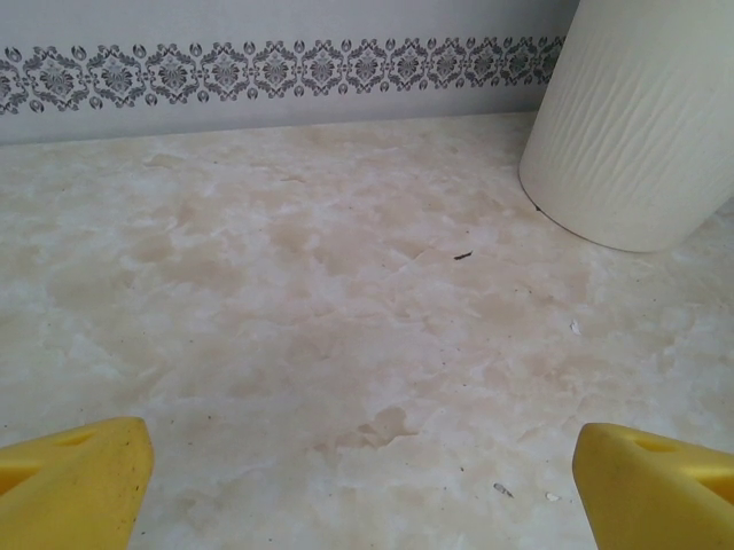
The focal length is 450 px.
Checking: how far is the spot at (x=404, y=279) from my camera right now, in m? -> 0.446 m
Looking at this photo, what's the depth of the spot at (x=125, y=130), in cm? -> 54.6 cm
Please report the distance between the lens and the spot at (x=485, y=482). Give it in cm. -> 32.5 cm
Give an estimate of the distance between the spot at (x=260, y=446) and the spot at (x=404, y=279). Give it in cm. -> 20.6 cm
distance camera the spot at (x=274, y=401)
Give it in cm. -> 34.9 cm
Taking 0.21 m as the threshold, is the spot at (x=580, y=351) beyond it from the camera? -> Yes
